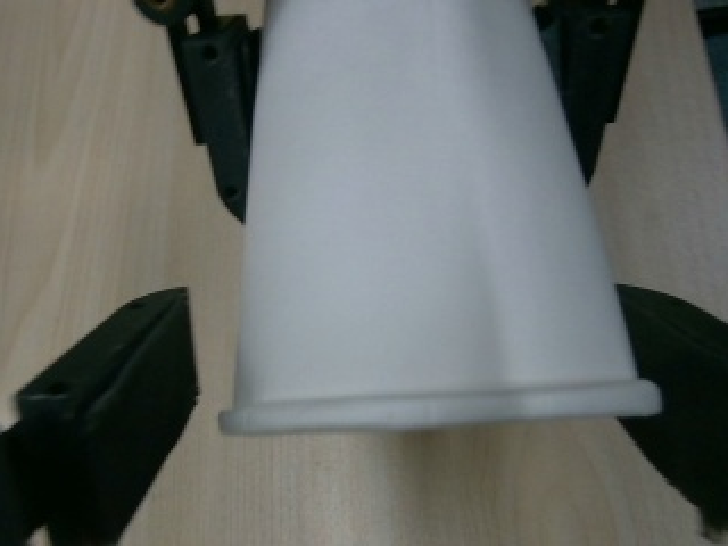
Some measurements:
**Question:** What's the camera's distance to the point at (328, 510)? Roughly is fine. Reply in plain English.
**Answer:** 0.15 m, roughly.

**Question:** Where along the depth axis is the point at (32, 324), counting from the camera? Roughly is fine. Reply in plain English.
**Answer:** 0.19 m or so.

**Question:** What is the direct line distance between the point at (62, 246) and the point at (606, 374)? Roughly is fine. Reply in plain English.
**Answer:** Roughly 0.20 m.

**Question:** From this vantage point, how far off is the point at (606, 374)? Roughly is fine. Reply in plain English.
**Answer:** 0.07 m or so.

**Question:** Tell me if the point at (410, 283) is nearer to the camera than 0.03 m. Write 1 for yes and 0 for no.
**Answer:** 0

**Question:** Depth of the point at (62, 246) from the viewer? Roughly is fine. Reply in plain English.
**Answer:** Roughly 0.20 m.

